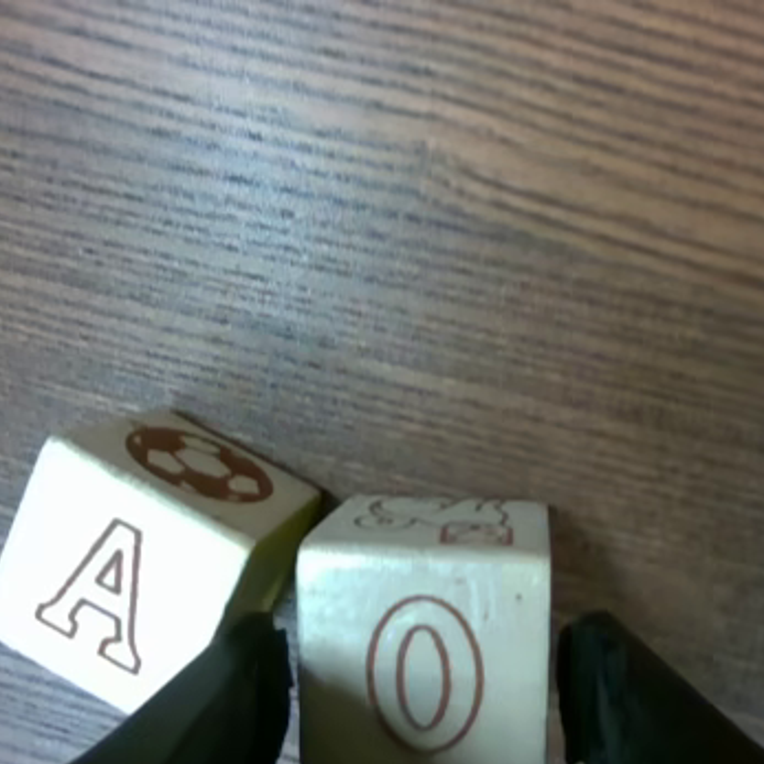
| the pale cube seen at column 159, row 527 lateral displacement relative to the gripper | left: 1.3 in |
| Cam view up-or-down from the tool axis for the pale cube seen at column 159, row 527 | up |
